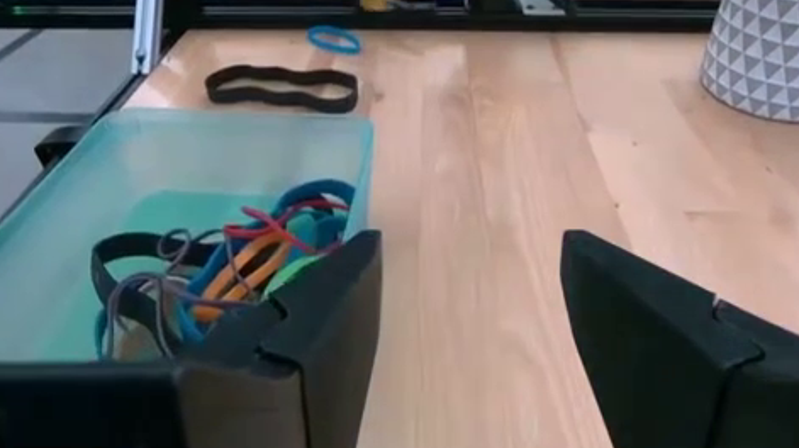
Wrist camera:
how far is the hand from the translucent green bin located at column 75, row 214 at the finger tips
If it isn't there, say "not visible".
approx. 0.337 m
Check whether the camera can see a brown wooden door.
no
